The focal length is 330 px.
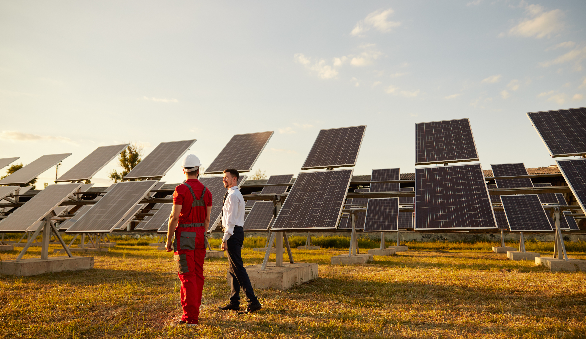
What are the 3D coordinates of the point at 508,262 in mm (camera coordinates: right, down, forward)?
(8448, 3631, 13039)

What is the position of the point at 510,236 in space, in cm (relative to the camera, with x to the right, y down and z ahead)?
(1575, 484, 2406)

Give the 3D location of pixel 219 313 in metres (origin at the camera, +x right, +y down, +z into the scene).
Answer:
(-1.19, 2.32, 5.36)

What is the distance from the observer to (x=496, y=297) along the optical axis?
631cm

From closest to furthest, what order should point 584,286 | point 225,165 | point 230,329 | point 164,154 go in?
point 230,329, point 584,286, point 225,165, point 164,154

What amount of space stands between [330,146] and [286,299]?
5000 millimetres

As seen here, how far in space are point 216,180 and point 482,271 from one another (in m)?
8.68

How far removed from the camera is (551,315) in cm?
505

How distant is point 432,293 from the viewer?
269 inches

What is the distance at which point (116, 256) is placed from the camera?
15.1m

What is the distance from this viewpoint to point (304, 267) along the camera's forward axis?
8227 millimetres

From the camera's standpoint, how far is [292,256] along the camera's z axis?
30.7 ft

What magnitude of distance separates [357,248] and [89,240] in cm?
2057

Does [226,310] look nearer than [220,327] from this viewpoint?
No

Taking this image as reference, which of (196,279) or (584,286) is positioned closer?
(196,279)

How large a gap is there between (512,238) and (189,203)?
26.2m

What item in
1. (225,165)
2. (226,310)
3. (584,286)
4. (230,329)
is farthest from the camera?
(225,165)

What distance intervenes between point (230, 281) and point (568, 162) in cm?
821

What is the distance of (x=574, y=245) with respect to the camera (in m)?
19.4

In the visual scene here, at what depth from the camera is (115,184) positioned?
12.4m

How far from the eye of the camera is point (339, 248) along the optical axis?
2438 cm

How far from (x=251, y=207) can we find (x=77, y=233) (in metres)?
13.4
